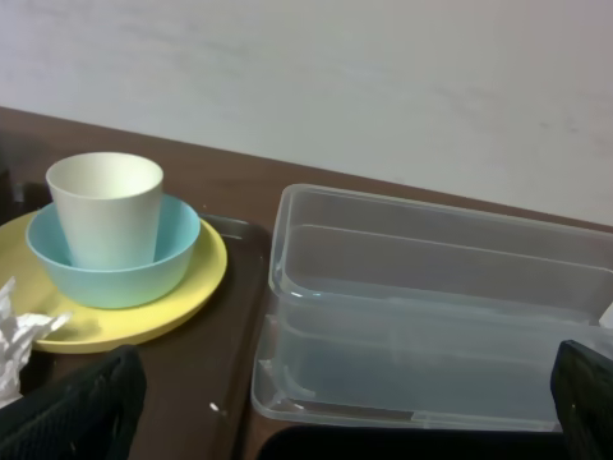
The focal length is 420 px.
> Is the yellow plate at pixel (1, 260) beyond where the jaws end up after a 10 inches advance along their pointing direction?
No.
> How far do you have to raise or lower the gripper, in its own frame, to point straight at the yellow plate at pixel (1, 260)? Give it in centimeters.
Down by 8.0 centimeters.
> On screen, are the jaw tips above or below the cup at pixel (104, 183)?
Below.
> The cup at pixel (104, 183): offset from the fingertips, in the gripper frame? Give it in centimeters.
Left by 18.2 centimeters; down by 2.8 centimeters; forward by 22.8 centimeters.
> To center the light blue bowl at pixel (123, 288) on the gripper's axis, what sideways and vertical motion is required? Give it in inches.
Left by 6.1 inches; down by 3.5 inches.
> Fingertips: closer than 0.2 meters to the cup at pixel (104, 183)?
No.
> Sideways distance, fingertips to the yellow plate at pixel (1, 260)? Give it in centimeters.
Left by 25.7 centimeters.
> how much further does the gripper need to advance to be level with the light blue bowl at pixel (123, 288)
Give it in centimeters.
17.4 centimeters.
